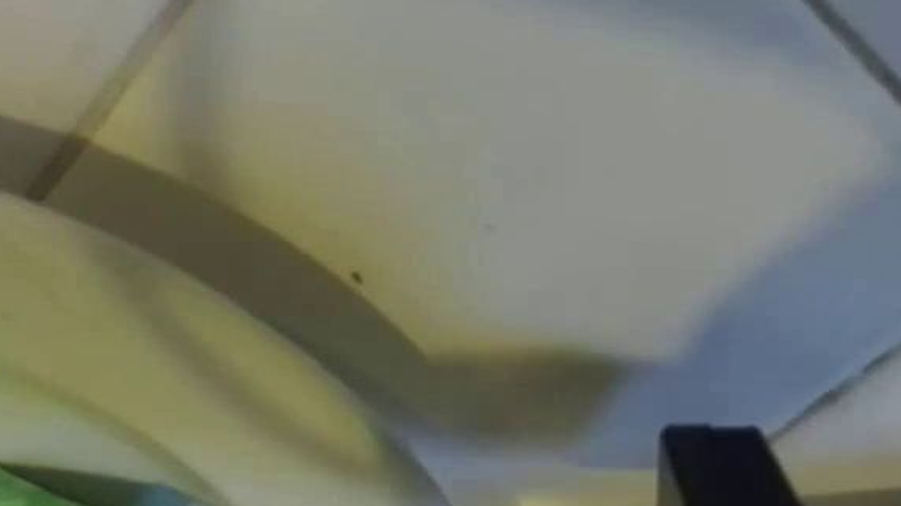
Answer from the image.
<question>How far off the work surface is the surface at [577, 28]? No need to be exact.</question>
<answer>0 in</answer>
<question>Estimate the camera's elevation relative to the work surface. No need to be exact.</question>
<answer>5 in</answer>
